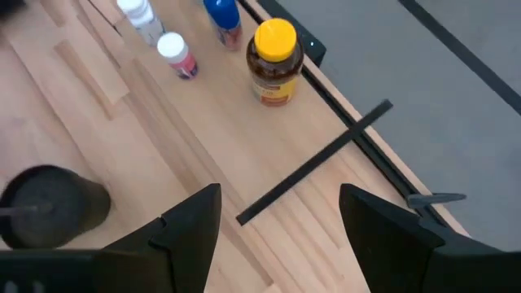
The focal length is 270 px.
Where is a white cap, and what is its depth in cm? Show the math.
Pixel: (172, 48)
Endpoints: (162, 36), (184, 58)
Span in the image = sqrt((184 - 162)^2 + (58 - 36)^2) = 31 px
Actual span: about 4.3 cm
Distance = focal length * actual span / span in the image = 270 * 4.3 / 31 = 37.5 cm
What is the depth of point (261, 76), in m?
0.330
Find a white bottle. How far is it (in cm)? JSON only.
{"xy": [143, 21], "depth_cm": 39.4}
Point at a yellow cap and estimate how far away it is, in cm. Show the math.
Pixel: (275, 32)
Endpoints: (275, 18), (275, 61)
Span in the image = 61 - 18 = 43 px
Actual span: about 5.0 cm
Distance = focal length * actual span / span in the image = 270 * 5.0 / 43 = 31.4 cm
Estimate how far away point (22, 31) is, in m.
0.525
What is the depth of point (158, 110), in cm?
48.0
